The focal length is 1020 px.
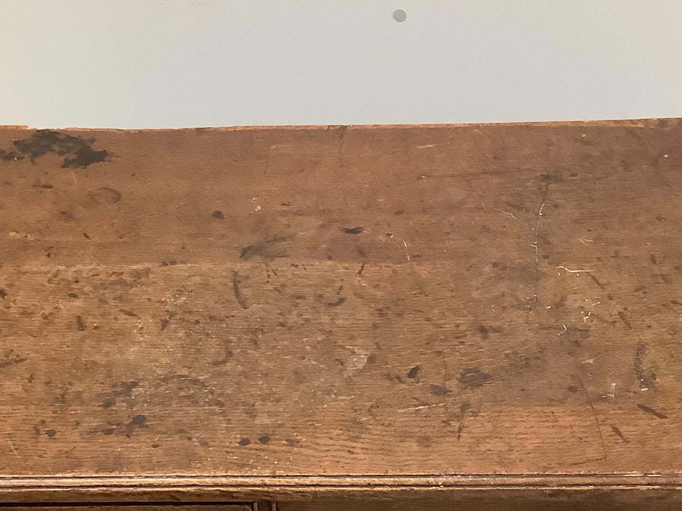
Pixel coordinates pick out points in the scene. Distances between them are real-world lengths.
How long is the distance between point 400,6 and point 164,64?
35 cm

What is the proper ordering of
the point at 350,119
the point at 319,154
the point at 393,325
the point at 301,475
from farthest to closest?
1. the point at 350,119
2. the point at 319,154
3. the point at 393,325
4. the point at 301,475

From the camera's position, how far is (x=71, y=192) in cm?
124

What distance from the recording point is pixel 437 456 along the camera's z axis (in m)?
0.92

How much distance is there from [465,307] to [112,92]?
2.35ft

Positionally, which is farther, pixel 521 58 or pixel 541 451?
pixel 521 58

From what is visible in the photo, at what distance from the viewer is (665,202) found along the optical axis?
1228 millimetres

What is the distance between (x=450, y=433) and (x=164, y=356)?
30cm

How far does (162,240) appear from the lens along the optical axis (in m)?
1.18

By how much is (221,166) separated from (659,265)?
54 centimetres

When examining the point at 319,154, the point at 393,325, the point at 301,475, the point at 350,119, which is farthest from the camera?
the point at 350,119

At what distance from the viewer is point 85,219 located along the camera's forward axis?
3.94ft

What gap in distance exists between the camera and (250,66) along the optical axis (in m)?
1.51

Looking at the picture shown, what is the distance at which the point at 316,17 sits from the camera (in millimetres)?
1471

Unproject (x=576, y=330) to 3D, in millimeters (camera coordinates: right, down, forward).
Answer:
(242, 78, 1060)

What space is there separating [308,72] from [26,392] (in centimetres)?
71

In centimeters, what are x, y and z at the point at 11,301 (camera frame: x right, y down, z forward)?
(-35, 5, 109)

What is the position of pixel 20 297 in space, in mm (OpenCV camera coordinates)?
(-346, 45, 1098)

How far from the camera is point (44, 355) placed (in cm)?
103

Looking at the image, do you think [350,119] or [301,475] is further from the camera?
[350,119]

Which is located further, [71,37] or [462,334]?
[71,37]

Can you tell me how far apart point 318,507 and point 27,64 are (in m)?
0.89

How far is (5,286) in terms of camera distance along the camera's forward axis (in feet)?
3.65
